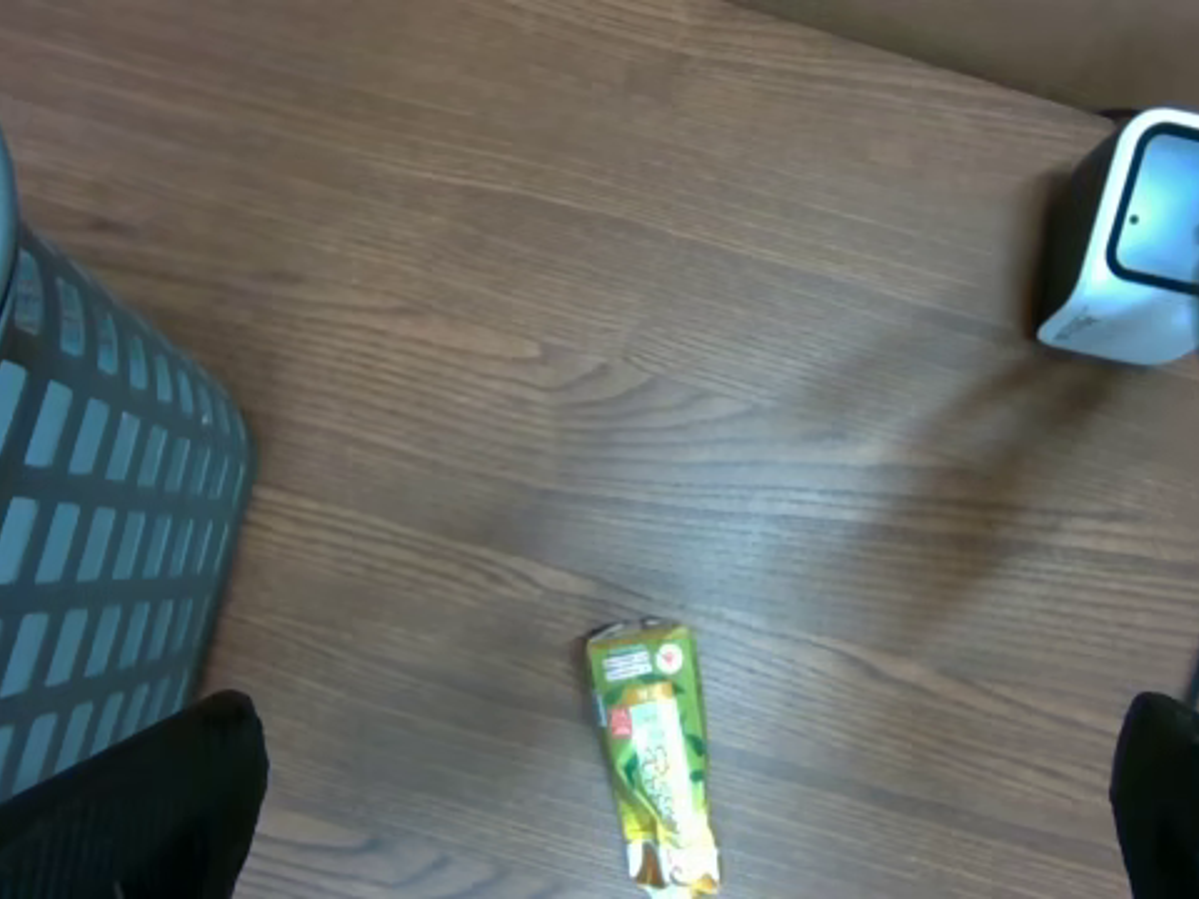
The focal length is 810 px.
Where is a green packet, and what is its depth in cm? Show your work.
Pixel: (640, 650)
Edges: (610, 766), (704, 753)
Size in pixels = √((704 - 610)² + (766 - 753)²) = 95 px
Actual size ≈ 4.8 cm
Depth = focal length · actual size / size in pixels = 810 · 4.8 / 95 = 40.9 cm
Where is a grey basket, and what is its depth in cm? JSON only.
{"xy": [63, 458], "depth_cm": 25.3}
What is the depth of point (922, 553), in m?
0.477
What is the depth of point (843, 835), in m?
0.449
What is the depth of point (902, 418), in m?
0.489
